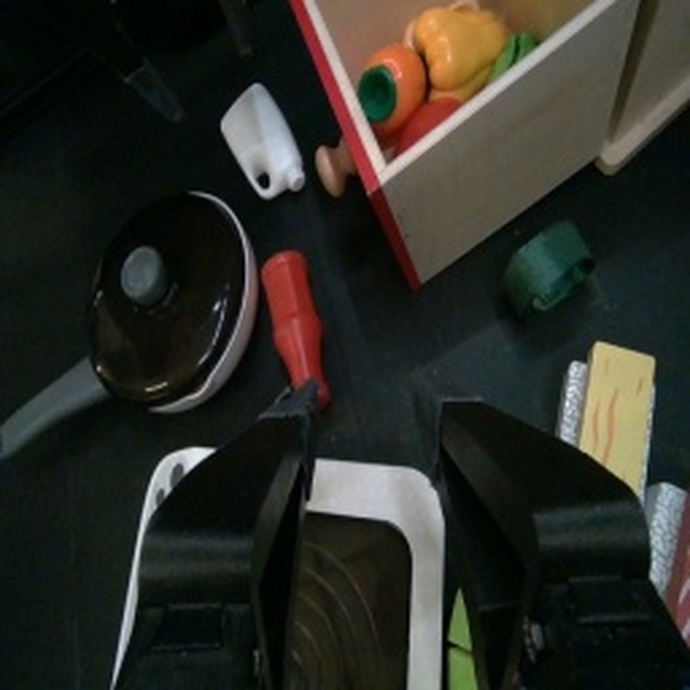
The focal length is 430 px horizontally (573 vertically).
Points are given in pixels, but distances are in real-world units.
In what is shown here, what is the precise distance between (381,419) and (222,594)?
0.174m

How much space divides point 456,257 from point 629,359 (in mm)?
97

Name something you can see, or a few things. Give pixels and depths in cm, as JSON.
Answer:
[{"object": "pea", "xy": [551, 268], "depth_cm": 19.9}, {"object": "lidded black pan", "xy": [168, 300], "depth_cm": 25.2}, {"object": "red bottle", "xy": [289, 322], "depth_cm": 24.5}, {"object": "yellow card", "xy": [618, 408], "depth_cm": 18.2}, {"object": "white scale", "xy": [351, 580], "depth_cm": 20.2}]

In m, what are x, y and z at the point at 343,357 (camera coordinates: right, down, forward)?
(-0.002, 0.006, 0.255)

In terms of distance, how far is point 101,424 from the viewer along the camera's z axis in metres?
0.294

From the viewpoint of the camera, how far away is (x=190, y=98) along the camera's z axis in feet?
1.197

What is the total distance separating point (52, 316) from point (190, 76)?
0.192m

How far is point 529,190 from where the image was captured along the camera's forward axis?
230 mm

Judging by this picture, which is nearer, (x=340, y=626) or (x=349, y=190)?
(x=340, y=626)

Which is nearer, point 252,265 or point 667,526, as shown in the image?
point 667,526

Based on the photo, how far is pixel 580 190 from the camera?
0.243m

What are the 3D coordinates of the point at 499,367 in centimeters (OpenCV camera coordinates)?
(8.2, 1.0, 22.8)

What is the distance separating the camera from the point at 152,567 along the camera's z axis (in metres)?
0.069

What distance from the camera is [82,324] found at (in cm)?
32.7

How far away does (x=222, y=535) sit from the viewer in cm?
7.1

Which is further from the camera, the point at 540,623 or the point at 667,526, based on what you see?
the point at 667,526

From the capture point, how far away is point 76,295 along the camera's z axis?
0.338m

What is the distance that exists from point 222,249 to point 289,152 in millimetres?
72
